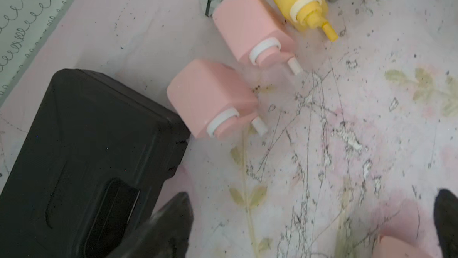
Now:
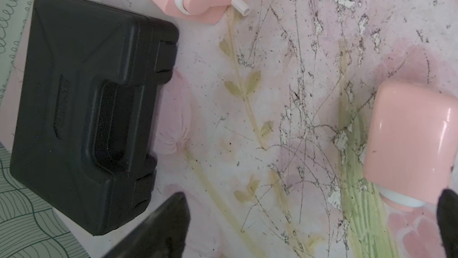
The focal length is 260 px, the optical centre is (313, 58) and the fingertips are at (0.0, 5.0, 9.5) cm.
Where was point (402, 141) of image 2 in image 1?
out of view
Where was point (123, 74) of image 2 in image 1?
[136, 178]
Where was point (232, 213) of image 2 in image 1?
out of view
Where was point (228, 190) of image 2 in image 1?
out of view
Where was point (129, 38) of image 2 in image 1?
[150, 145]
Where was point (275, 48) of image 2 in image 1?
[284, 169]
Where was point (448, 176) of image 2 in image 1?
out of view
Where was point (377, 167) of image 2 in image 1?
out of view
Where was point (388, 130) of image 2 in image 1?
out of view
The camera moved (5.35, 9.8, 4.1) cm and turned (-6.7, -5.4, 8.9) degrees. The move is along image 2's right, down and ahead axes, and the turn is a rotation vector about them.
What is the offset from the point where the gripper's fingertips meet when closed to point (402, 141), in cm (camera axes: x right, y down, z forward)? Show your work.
In image 1: out of view, so can't triangulate
Depth by eye ≈ 16.1 cm
Right of the camera ≈ 5.5 cm
Down from the camera ≈ 4.8 cm
From the fingertips = (right, down, depth) - fingertips = (5.5, 4.8, 16.1) - (0.0, 5.0, 9.5) = (5.5, -0.2, 6.6) cm
Between the fingers? no
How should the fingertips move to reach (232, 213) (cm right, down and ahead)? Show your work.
In image 1: out of view, so can't triangulate
Depth by eye ≈ 29.7 cm
Right of the camera ≈ -9.3 cm
Down from the camera ≈ 16.6 cm
From the fingertips = (right, down, depth) - fingertips = (-9.3, 16.6, 29.7) - (0.0, 5.0, 9.5) = (-9.3, 11.6, 20.2) cm
Between the fingers? no
